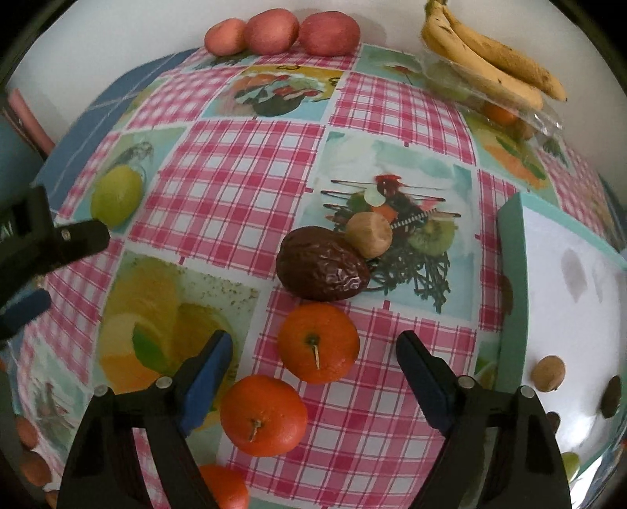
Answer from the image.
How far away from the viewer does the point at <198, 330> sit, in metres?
~0.116 m.
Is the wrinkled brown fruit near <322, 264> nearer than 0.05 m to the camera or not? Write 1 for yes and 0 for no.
0
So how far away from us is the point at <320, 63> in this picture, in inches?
~7.8 in.
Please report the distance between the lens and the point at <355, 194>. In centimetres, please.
~13.8 cm.
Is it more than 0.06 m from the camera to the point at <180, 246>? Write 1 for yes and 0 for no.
1
